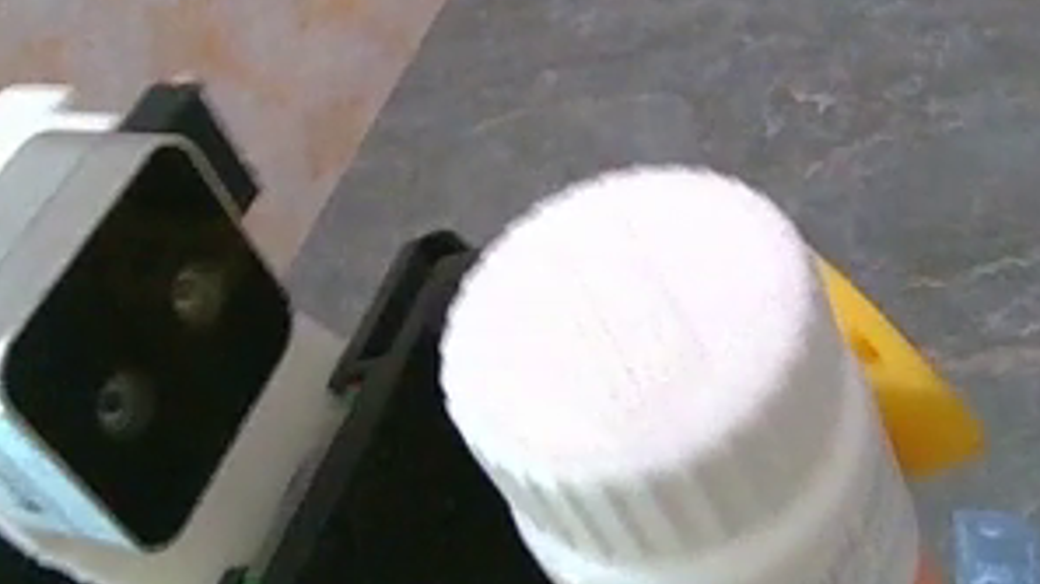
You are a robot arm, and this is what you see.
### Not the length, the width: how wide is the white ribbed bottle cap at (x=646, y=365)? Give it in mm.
Around 40 mm, I'd say.

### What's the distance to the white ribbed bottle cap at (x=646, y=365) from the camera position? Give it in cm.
Its depth is about 14.1 cm.

